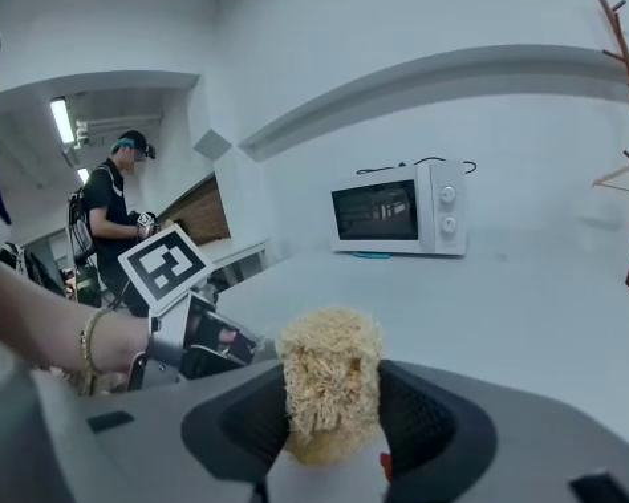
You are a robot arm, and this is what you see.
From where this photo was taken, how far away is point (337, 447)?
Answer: 8.2 centimetres
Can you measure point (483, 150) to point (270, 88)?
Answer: 123.8 centimetres
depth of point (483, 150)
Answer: 64.2 centimetres
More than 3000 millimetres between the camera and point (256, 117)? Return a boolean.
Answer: false
